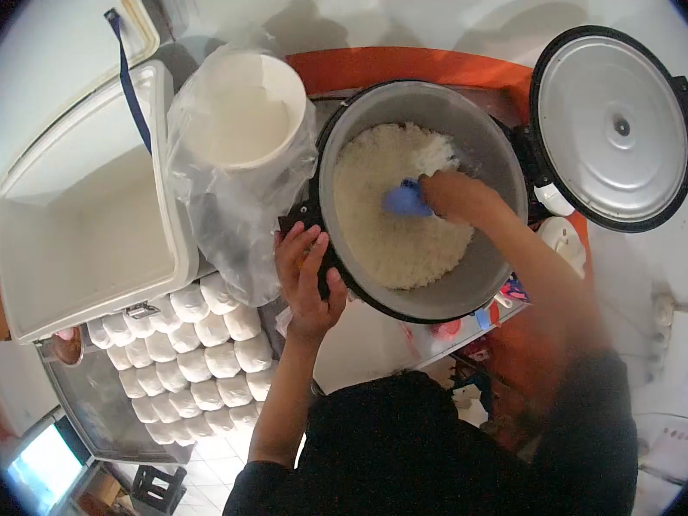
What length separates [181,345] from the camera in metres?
0.487

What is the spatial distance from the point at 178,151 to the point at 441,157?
0.478m

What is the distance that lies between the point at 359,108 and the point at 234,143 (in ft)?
0.608

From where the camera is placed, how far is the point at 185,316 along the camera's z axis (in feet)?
1.498

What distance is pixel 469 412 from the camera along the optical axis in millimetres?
992

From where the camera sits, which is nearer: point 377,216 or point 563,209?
point 377,216

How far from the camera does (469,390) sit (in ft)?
3.429

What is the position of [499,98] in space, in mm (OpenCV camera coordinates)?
(600, -615, 758)

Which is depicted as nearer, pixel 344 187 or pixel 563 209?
pixel 344 187

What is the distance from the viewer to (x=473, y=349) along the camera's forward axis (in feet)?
4.713

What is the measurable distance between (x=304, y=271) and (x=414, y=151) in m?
0.350

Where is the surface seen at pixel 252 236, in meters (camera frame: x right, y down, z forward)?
(-0.112, -0.026, 0.309)

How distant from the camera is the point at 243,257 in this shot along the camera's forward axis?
0.324m

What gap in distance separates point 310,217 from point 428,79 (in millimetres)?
763

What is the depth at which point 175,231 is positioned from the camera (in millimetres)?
236

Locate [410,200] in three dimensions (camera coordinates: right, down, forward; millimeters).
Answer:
(116, -99, 444)

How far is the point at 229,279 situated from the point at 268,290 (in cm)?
5.4

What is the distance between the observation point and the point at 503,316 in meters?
0.752

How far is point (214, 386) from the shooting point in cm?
52.1

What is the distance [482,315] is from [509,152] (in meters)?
0.431
